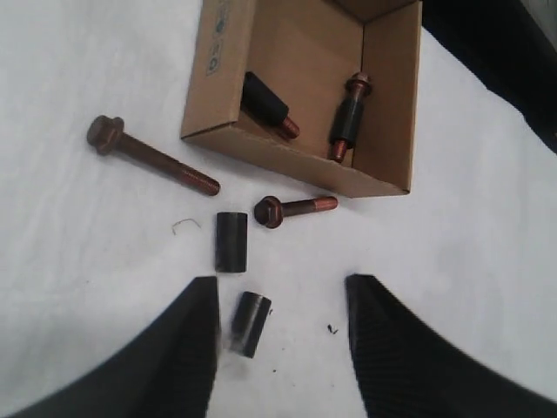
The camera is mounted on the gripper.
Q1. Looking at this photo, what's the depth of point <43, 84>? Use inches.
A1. approximately 7.7 in

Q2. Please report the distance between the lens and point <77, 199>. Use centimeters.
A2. approximately 20.1 cm

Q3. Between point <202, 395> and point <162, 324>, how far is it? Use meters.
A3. approximately 0.022 m

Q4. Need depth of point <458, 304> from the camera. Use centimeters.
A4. approximately 42.0 cm

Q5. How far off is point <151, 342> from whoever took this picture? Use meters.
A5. approximately 0.082 m

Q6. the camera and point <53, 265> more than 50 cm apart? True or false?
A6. false

